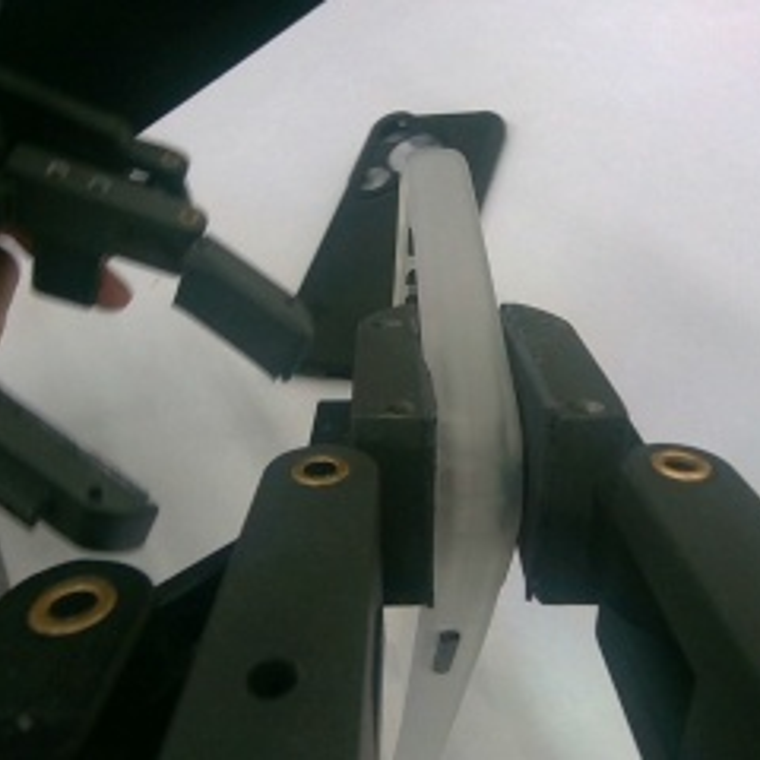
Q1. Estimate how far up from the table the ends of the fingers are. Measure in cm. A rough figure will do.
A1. The tips are 14 centimetres up.

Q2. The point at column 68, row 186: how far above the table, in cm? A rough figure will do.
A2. It's 15 centimetres up.

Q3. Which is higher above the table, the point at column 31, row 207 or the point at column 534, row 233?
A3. It's the point at column 31, row 207.

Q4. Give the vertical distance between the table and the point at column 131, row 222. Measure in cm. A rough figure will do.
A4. It's 14 centimetres up.

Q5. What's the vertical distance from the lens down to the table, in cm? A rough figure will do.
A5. It's 24 centimetres up.

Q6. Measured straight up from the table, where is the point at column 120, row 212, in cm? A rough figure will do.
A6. Its height is 14 centimetres.

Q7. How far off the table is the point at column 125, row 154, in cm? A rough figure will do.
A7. Its height is 15 centimetres.

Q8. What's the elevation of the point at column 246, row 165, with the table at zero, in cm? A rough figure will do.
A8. It's 0 centimetres up.

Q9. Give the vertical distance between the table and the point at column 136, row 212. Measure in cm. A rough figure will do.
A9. Its height is 14 centimetres.

